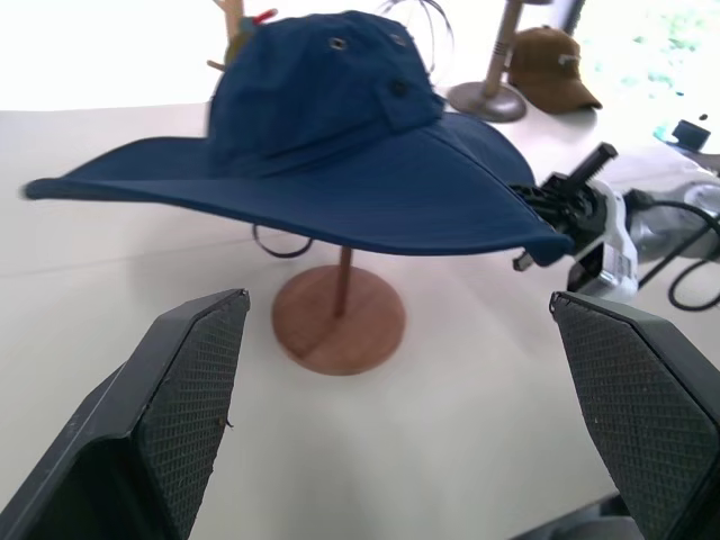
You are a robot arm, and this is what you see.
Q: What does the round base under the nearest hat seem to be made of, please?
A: It seems to be made of wood.
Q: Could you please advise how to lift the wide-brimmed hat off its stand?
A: Grip the fabric gently and lift it straight up, so the stand doesn't tip over.
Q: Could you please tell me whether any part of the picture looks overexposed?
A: Yes, the background along the top looks washed out by bright light.
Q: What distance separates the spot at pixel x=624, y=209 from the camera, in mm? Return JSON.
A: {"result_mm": 354}
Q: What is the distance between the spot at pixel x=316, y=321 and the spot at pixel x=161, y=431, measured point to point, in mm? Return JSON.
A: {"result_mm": 375}
